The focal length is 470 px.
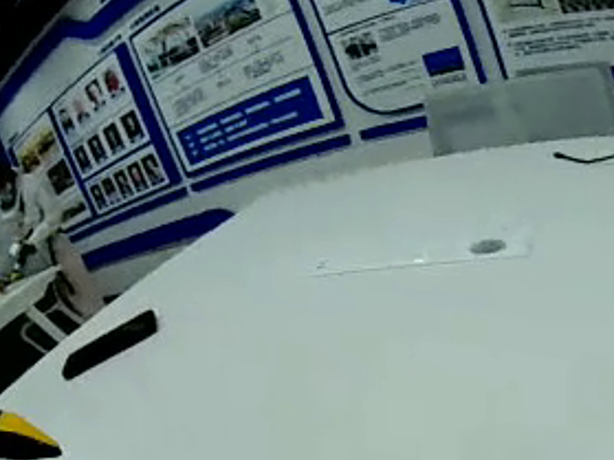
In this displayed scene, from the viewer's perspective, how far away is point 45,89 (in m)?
3.130

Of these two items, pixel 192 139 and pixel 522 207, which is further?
pixel 192 139

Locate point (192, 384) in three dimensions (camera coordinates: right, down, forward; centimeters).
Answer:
(-10.9, 14.1, 41.1)

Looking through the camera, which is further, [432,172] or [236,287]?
[432,172]

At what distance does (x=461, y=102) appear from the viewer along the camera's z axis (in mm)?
994

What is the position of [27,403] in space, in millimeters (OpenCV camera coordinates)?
(-389, 213, 525)

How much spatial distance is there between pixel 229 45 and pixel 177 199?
1.082m

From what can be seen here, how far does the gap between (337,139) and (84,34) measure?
1944 millimetres

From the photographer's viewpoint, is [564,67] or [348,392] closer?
[348,392]

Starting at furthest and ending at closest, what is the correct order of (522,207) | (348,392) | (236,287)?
(236,287)
(522,207)
(348,392)

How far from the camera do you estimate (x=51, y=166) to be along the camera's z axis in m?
3.429

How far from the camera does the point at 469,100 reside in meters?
0.982

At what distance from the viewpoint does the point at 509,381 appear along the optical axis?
266 millimetres

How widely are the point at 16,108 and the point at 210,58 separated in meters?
2.150

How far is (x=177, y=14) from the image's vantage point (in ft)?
7.915

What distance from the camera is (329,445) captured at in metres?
0.268

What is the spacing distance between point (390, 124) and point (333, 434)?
2058mm

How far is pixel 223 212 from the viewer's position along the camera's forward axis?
9.357 ft

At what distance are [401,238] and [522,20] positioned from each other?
1.637 m

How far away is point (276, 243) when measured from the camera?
77.4 centimetres

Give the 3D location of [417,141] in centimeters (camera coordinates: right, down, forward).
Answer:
(51.3, -43.7, 217.3)

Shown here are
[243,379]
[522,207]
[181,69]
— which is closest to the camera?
[243,379]

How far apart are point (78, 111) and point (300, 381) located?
10.952 ft
